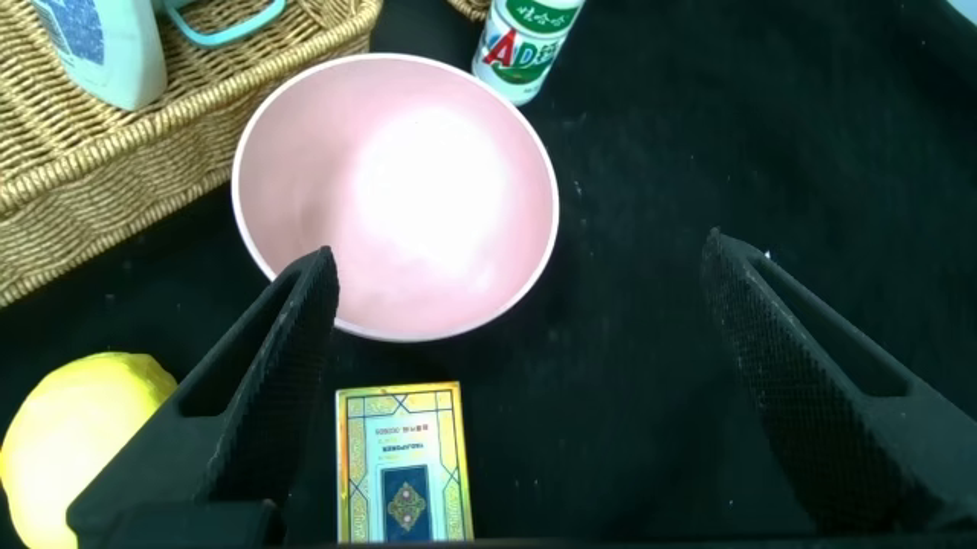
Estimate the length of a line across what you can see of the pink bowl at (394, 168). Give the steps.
Real size ≈ 14.7 cm
Edges: (265, 102), (528, 289)
Apparent size = √((528 − 265)² + (289 − 102)²) = 323 px
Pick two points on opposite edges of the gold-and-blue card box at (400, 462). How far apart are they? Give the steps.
Real size ≈ 5.9 cm
Edges: (339, 464), (466, 461)
Apparent size = √((466 − 339)² + (464 − 461)²) = 127 px
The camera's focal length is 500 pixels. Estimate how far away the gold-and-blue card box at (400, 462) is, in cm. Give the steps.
Depth = focal length × real size / apparent size = 500 × 5.9 / 127 = 23.2 cm
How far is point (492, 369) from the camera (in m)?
0.274
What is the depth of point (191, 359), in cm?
24.0
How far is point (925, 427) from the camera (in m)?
0.068
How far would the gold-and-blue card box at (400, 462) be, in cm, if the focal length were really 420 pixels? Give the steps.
Depth = focal length × real size / apparent size = 420 × 5.9 / 127 = 19.5 cm
